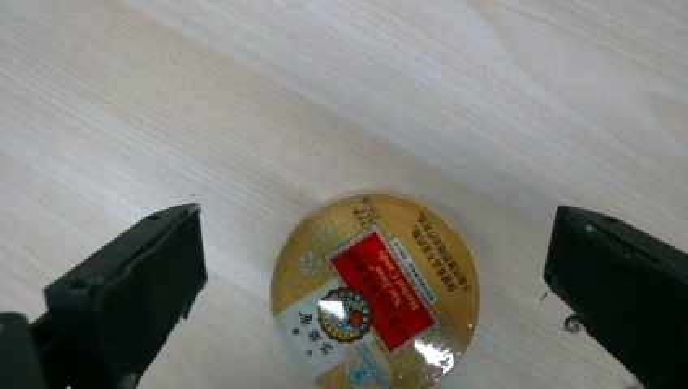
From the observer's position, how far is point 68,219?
0.15 metres

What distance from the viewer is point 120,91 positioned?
0.486 ft

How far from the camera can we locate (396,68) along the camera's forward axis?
0.14 meters

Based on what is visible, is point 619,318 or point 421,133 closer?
point 619,318

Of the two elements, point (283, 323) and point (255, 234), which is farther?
point (255, 234)

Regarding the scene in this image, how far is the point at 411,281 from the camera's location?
12.0 centimetres

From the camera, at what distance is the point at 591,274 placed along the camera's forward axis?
77 millimetres

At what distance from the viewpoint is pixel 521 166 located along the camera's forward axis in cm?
14.2

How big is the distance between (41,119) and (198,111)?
6.8 cm

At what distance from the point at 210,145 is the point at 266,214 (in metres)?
0.04

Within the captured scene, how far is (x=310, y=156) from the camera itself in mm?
145

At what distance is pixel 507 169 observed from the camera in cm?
14.2

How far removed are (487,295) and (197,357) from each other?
0.12m

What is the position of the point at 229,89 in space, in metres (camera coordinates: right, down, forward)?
(-0.047, -0.044, 0.147)

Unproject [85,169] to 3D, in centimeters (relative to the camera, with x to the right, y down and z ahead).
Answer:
(-10.8, -1.1, 14.7)

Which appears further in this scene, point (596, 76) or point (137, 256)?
point (596, 76)

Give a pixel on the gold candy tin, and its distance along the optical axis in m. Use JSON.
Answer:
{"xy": [374, 289], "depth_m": 0.120}

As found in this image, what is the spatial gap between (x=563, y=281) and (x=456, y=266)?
0.123 feet
